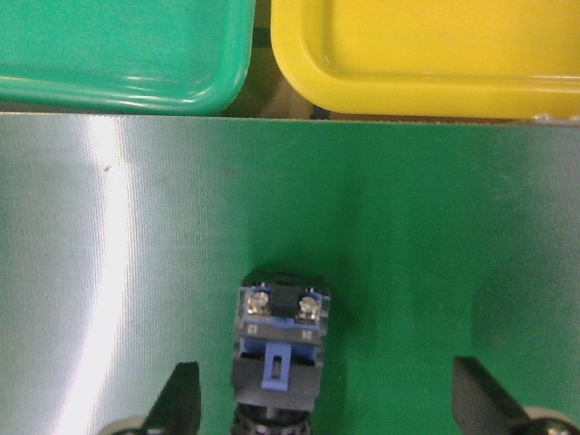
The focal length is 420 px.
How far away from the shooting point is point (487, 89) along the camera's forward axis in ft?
0.614

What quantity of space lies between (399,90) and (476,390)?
125 millimetres

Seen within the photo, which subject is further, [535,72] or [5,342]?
[535,72]

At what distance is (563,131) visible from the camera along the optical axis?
0.150 meters

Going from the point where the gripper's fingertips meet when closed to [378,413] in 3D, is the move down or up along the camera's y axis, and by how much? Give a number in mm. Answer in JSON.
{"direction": "down", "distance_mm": 20}

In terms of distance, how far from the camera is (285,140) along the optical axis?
0.504ft

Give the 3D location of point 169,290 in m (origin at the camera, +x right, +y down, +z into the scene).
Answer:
(-0.047, 0.028, 0.163)

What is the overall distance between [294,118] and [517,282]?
12.9 cm

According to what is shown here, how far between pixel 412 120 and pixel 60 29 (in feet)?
0.599

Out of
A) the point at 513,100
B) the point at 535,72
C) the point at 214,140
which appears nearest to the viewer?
the point at 214,140

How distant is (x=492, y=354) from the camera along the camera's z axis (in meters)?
0.162

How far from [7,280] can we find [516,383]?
20.2 centimetres

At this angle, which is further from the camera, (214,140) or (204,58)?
(204,58)

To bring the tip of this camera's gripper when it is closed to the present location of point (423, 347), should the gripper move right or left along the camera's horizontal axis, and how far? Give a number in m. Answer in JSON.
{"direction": "right", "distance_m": 0.039}

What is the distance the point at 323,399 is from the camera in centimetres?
16.6

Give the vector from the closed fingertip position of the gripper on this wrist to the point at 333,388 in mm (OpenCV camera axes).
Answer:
(4, 9, 5)

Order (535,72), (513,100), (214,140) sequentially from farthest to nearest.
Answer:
(535,72), (513,100), (214,140)

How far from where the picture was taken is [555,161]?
0.497 feet

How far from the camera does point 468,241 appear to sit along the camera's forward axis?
6.16 inches

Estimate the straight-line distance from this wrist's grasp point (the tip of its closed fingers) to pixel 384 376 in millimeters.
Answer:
25

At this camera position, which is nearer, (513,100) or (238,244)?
(238,244)

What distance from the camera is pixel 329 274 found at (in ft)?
0.524

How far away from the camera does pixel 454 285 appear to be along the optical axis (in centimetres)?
15.9

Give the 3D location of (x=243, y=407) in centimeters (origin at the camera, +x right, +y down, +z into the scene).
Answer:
(-1.7, 6.6, 14.7)

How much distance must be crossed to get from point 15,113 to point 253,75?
0.108 m

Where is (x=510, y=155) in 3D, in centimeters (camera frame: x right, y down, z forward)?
(7.9, -2.2, 15.2)

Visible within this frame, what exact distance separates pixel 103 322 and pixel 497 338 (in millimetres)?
153
